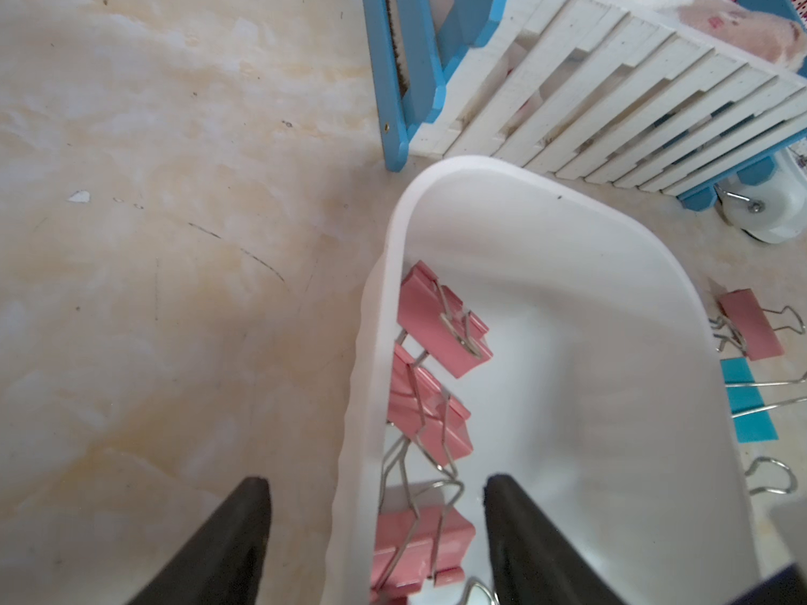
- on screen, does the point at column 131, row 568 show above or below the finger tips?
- below
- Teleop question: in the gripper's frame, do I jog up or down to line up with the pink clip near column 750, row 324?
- down
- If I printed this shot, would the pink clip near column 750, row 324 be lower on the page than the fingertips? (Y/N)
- N
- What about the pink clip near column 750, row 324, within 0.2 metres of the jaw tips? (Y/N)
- N
